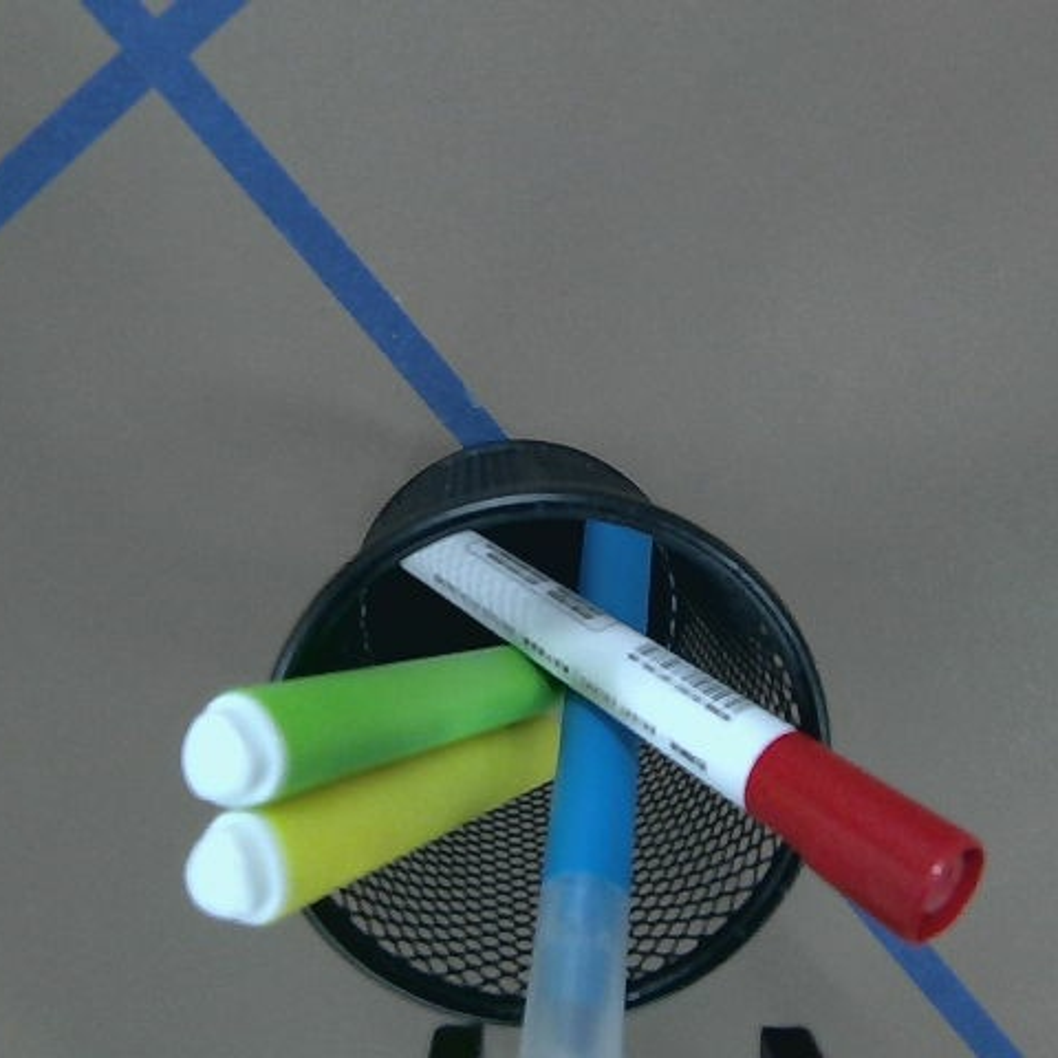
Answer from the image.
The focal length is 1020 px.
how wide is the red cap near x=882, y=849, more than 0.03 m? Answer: No.
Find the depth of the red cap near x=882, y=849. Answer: About 13.2 cm.
